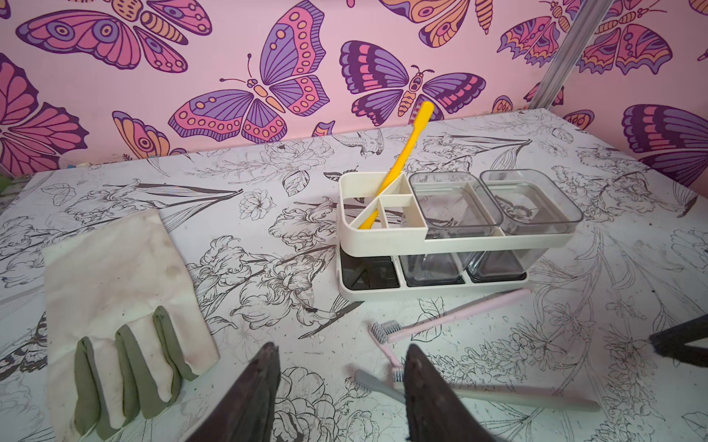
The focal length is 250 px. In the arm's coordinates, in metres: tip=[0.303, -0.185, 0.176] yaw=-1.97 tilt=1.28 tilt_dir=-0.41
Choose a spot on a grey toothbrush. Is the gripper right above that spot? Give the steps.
Grey toothbrush: pixel (365, 378)
Where the gripper would land: (334, 432)
Offset right in the image ≈ 0.028 m
Offset up in the image ≈ 0.038 m
Image right, in the arm's axes = (cos(yaw), sin(yaw)) = (cos(-1.97), sin(-1.97)) = (-0.389, -0.921)
Image up, in the arm's axes = (-sin(yaw), cos(yaw)) = (0.921, -0.389)
Move = offset right * image right + offset up * image up = 0.028 * (-0.389, -0.921) + 0.038 * (0.921, -0.389) = (0.024, -0.041) m
Goal = tip + move = (0.303, -0.185) + (0.024, -0.041) = (0.327, -0.226) m
Length of the move = sqrt(0.024^2 + (-0.041)^2) = 0.048 m
Lined up (within 0.02 m)? 0.048 >= 0.02, so no
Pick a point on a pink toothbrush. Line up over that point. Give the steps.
Pink toothbrush: pixel (387, 332)
Where the gripper would land: (334, 432)
Offset right in the image ≈ 0.055 m
Offset up in the image ≈ 0.078 m
Image right, in the arm's axes = (cos(yaw), sin(yaw)) = (cos(-1.97), sin(-1.97)) = (-0.389, -0.921)
Image up, in the arm's axes = (-sin(yaw), cos(yaw)) = (0.921, -0.389)
Move = offset right * image right + offset up * image up = 0.055 * (-0.389, -0.921) + 0.078 * (0.921, -0.389) = (0.050, -0.081) m
Goal = tip + move = (0.303, -0.185) + (0.050, -0.081) = (0.353, -0.266) m
Length of the move = sqrt(0.050^2 + (-0.081)^2) = 0.095 m
Lined up before moving (within 0.02 m)? 0.095 >= 0.02, so no
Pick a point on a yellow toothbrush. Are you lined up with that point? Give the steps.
Yellow toothbrush: pixel (424, 115)
Where the gripper would land: (334, 432)
Offset right in the image ≈ 0.080 m
Offset up in the image ≈ 0.206 m
Image right, in the arm's axes = (cos(yaw), sin(yaw)) = (cos(-1.97), sin(-1.97)) = (-0.389, -0.921)
Image up, in the arm's axes = (-sin(yaw), cos(yaw)) = (0.921, -0.389)
Move = offset right * image right + offset up * image up = 0.080 * (-0.389, -0.921) + 0.206 * (0.921, -0.389) = (0.159, -0.154) m
Goal = tip + move = (0.303, -0.185) + (0.159, -0.154) = (0.462, -0.339) m
Length of the move = sqrt(0.159^2 + (-0.154)^2) = 0.221 m
Lined up (within 0.02 m)? 0.221 >= 0.02, so no
